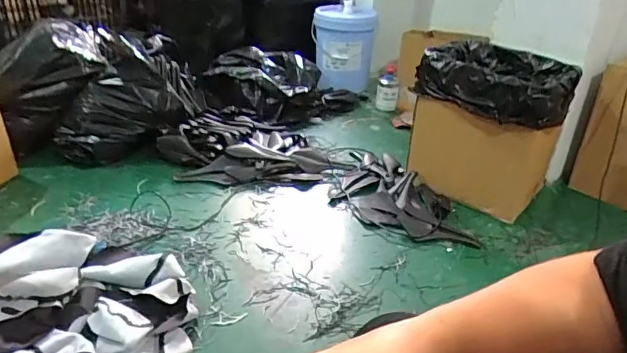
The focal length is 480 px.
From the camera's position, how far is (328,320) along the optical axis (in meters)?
1.03

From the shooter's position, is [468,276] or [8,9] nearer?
[468,276]

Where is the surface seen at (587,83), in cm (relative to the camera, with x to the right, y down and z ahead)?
(83.5, -28.4, 144.9)

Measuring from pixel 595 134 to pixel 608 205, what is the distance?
9.92 inches

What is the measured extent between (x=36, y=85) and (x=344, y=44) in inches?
50.66

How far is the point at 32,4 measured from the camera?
202.5 centimetres

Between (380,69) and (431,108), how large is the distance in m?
1.20

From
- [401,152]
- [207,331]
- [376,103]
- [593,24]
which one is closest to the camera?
[207,331]

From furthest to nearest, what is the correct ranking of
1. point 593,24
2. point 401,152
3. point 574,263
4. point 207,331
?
point 401,152
point 593,24
point 207,331
point 574,263

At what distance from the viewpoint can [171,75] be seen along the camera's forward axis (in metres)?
1.68

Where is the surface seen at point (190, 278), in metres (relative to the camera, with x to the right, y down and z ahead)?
(-0.291, 0.242, 1.126)

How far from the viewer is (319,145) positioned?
180.8cm

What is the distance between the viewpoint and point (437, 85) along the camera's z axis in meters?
1.35

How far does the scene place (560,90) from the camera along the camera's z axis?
1253 millimetres

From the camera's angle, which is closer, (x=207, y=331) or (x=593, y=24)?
(x=207, y=331)

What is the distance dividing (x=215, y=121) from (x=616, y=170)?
131.5 centimetres

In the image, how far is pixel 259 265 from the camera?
1.20m

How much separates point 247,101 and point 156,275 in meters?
1.04

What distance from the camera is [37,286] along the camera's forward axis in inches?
36.97

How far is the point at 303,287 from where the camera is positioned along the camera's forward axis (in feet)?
3.71

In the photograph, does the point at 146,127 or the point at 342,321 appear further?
the point at 146,127

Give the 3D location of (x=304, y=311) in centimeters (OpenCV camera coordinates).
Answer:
(-1.9, 30.0, 105.6)

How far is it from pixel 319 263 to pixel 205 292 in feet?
0.94
